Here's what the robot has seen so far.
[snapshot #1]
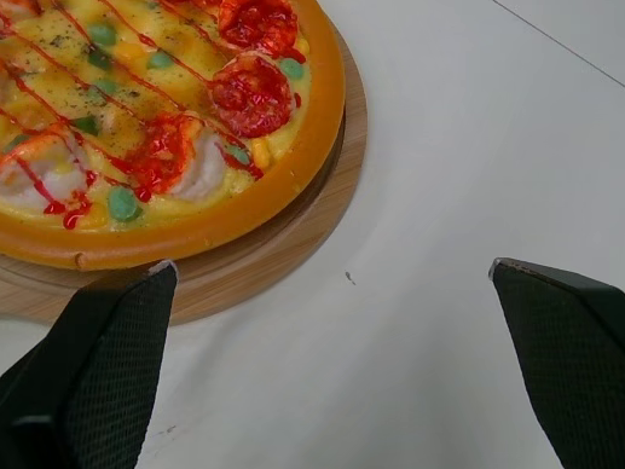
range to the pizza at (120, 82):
167 millimeters
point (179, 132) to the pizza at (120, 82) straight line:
40 millimeters
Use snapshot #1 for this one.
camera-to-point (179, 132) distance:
149 millimeters
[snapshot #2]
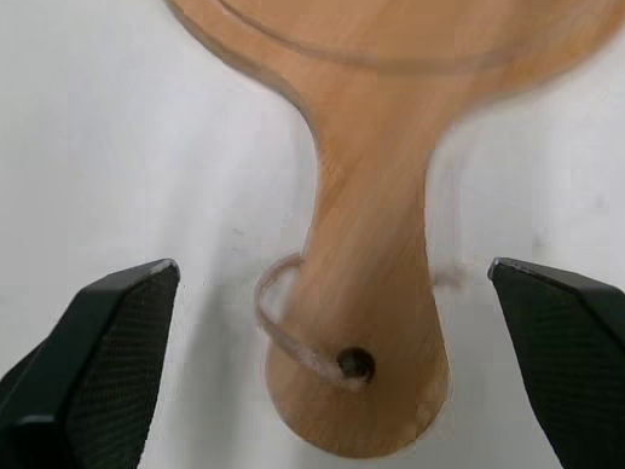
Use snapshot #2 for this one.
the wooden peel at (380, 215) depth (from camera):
123 millimeters
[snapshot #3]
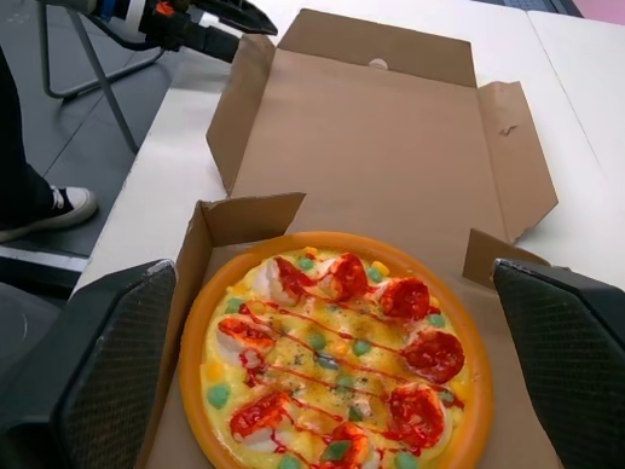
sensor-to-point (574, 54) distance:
567 millimeters
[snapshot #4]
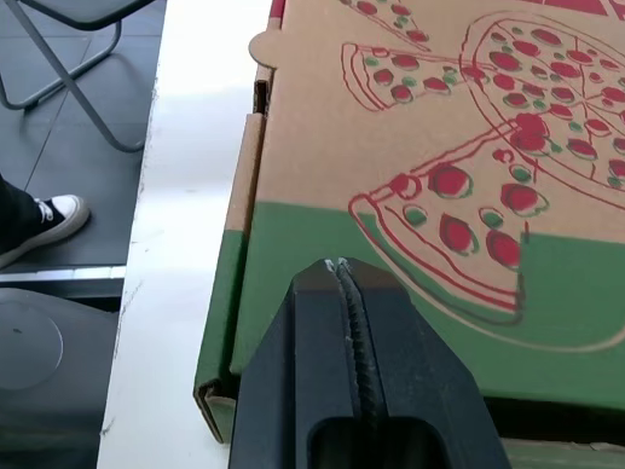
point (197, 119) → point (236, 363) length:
193 millimeters
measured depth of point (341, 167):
122 millimeters
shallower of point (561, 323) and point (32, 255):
Point (561, 323)
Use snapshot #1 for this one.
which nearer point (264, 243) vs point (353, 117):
Point (264, 243)
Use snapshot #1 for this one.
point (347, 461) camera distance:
159 millimeters
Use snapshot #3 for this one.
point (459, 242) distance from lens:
345 millimeters
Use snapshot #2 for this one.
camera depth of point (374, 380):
112 millimeters
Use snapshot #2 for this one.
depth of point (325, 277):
120 millimeters
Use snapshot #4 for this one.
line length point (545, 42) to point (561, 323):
112 millimeters
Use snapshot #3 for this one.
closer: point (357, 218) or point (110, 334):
Point (110, 334)
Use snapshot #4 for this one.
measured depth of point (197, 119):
257 millimeters
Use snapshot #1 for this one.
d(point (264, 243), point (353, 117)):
73 millimeters
